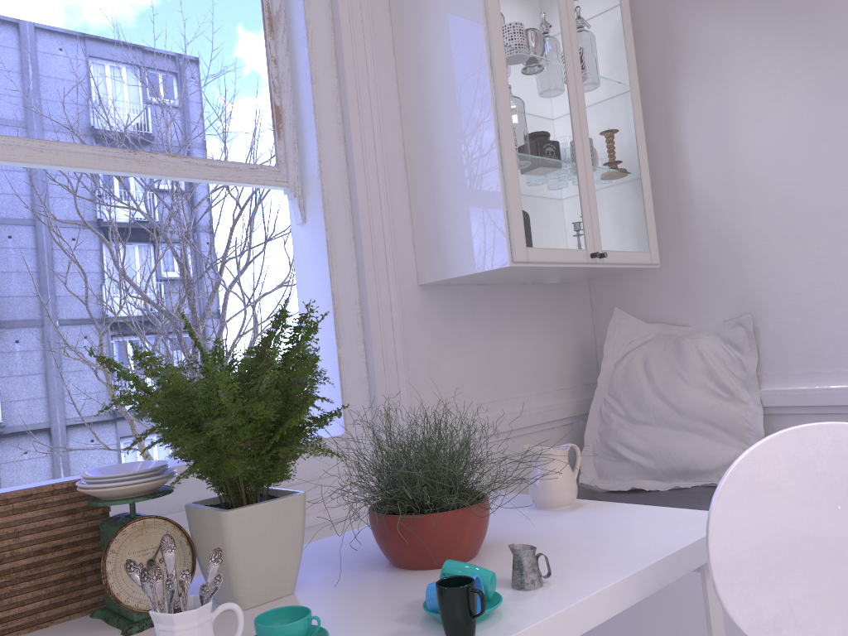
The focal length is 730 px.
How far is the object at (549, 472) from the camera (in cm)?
177.3
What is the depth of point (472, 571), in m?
1.10
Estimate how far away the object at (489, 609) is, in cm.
110.4
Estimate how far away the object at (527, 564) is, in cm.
121.4
